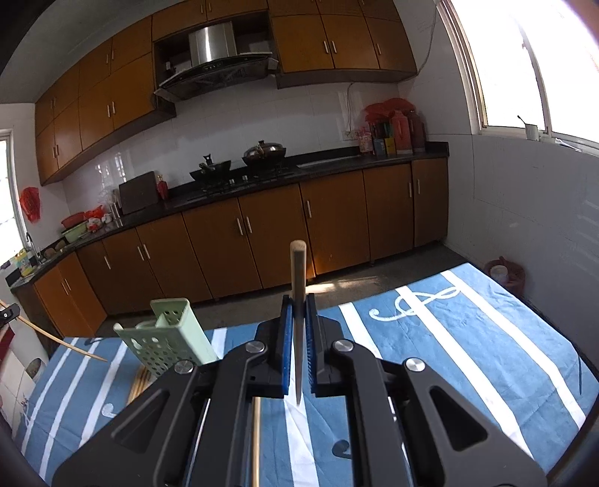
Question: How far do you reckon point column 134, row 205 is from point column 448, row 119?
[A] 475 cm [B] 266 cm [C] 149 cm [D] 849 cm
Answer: [B]

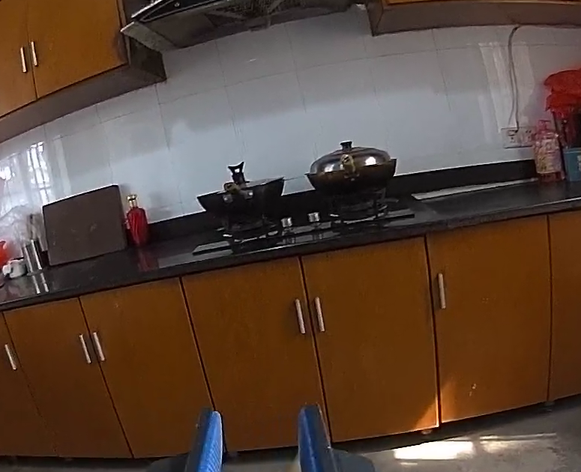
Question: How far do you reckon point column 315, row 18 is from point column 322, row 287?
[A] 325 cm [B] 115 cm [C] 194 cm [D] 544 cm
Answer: [B]

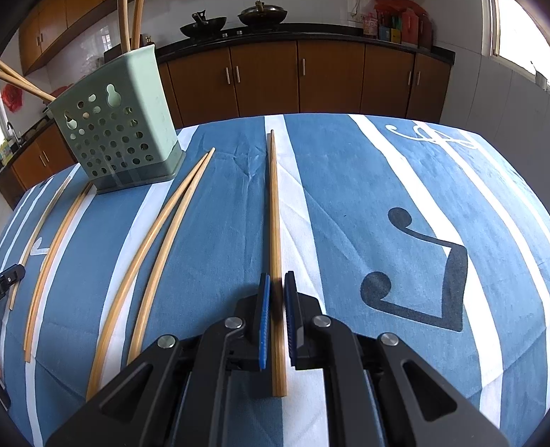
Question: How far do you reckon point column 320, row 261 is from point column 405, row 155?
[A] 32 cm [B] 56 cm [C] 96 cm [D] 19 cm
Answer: [D]

